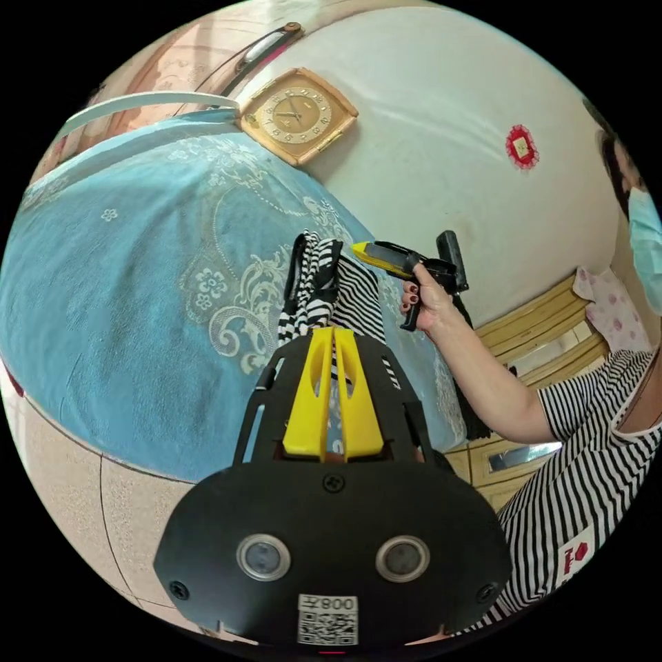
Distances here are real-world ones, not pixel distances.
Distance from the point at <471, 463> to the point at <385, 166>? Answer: 2649 millimeters
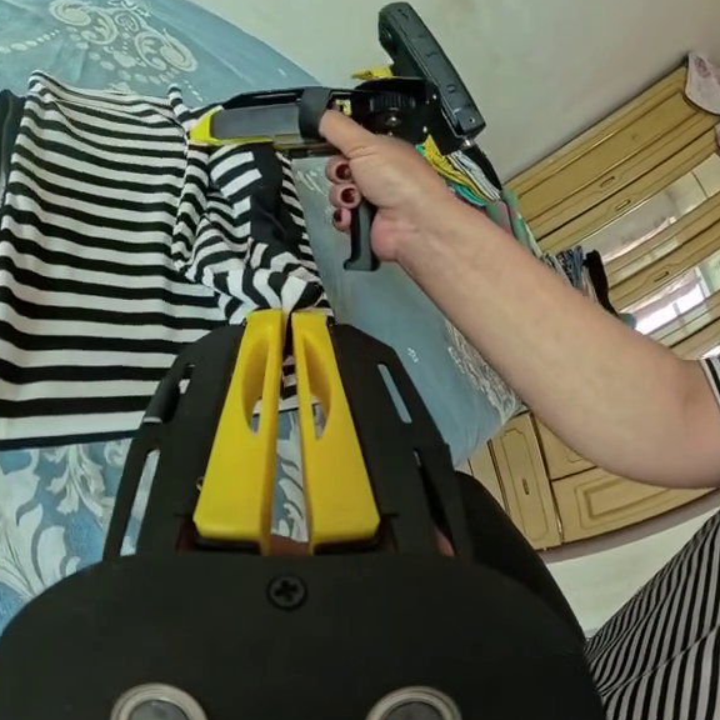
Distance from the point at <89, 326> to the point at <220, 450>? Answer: 201 millimeters
